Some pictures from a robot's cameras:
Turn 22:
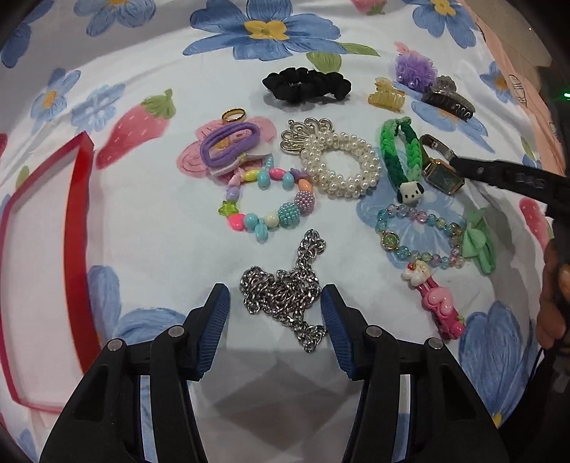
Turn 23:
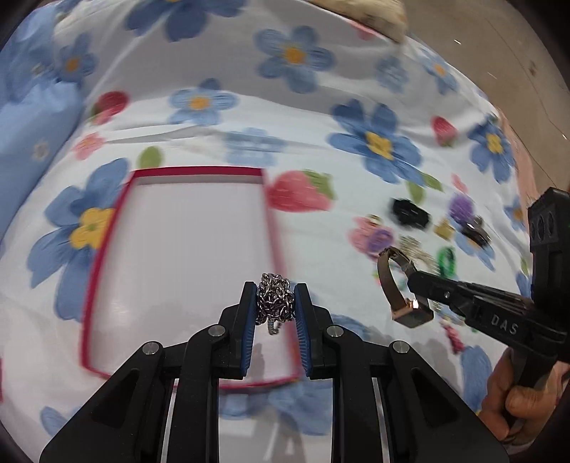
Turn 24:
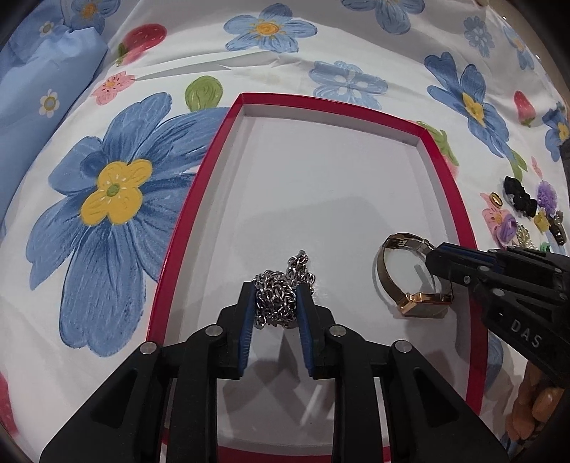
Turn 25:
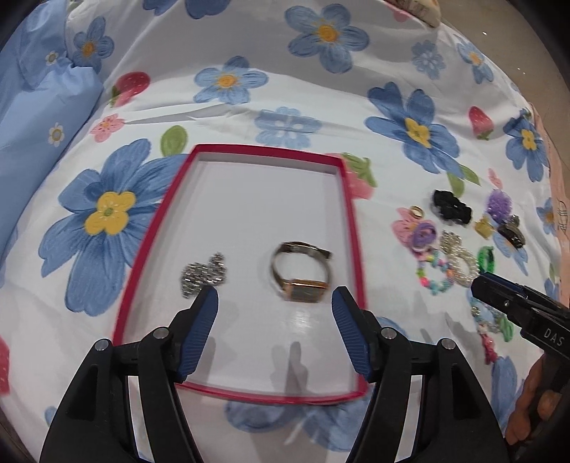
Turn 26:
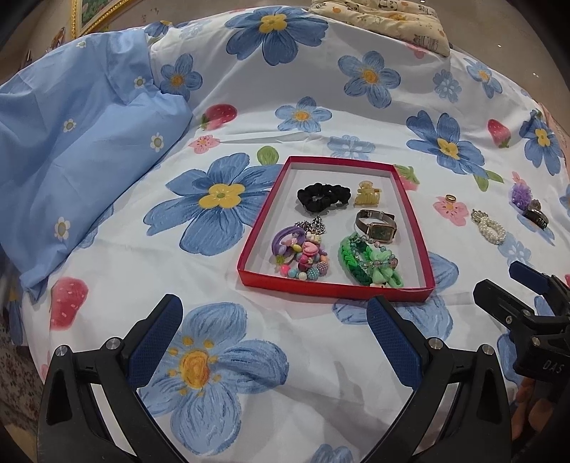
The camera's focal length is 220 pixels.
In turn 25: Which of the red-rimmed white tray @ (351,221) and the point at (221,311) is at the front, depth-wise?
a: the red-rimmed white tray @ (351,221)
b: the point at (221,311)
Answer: b
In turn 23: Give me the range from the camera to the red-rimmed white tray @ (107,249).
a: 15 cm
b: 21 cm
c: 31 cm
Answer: b
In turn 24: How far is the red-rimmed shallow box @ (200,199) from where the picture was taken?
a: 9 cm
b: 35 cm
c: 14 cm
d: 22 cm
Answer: c
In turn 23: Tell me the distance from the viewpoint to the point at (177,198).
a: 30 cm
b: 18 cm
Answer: a
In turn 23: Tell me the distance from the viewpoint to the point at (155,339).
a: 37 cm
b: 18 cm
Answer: b
